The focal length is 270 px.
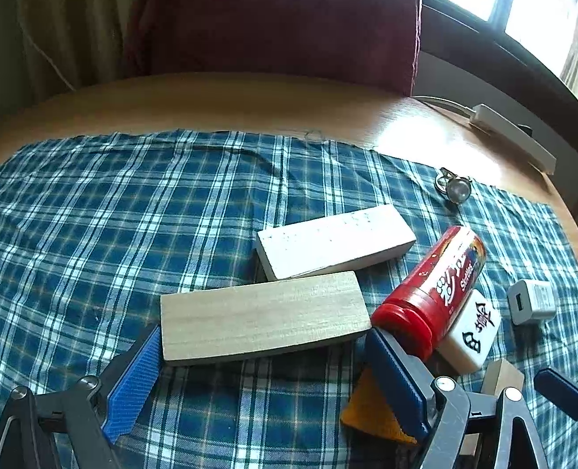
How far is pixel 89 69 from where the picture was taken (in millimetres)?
408

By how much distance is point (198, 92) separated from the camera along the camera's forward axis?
0.266 meters

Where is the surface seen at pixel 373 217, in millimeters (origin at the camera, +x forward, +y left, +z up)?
(154, -50, 10)

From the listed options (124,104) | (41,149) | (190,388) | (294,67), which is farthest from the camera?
(294,67)

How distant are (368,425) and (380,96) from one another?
0.373m

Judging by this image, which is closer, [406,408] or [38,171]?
[406,408]

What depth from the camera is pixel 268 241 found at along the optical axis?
0.133 metres

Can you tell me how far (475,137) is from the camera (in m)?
0.319

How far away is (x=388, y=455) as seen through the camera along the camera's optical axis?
8.8 centimetres

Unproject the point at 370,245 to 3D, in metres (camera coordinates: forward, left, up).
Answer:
(0.140, -0.043, -0.006)

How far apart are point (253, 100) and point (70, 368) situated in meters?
0.278

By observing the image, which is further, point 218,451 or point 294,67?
point 294,67

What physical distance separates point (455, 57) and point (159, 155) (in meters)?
0.638

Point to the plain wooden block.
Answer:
(263, 325)

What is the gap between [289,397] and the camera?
102mm

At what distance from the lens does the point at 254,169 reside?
182 millimetres

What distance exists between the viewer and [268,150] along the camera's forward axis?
0.648 ft

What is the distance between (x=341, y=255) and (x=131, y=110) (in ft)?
0.859
